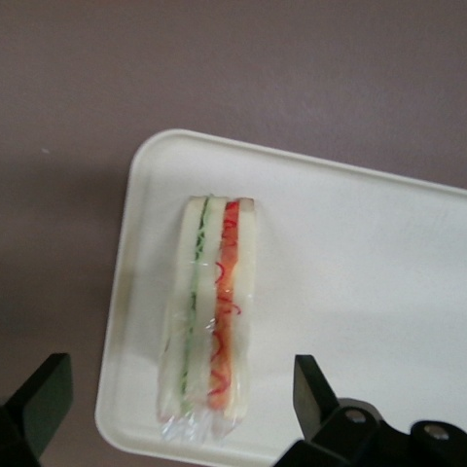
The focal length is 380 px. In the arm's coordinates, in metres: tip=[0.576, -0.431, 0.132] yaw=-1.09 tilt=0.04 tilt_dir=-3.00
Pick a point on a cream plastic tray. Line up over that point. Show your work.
Cream plastic tray: pixel (406, 282)
Spot straight below the gripper: (194, 301)
Gap right in the picture ≈ 0.162 m
Gap up in the picture ≈ -0.011 m (as if seen from straight overhead; perspective puts the point's pixel above the landing spot)
Picture right, in the arm's axes = (cos(yaw), sin(yaw)) = (cos(-1.09), sin(-1.09)) = (0.462, -0.887)
Picture up, in the arm's axes = (-sin(yaw), cos(yaw)) = (0.887, 0.462)
Move = gap right × picture right + gap up × picture up = 0.162 × (0.462, -0.887) + (-0.011) × (0.887, 0.462) = (0.065, -0.149) m
New position = tip + move = (0.576, -0.431) + (0.065, -0.149) = (0.641, -0.580) m
Length of the move = √(0.065² + (-0.149)²) = 0.163 m
Lined up already (within 0.02 m)? 0.163 ≥ 0.02, so no
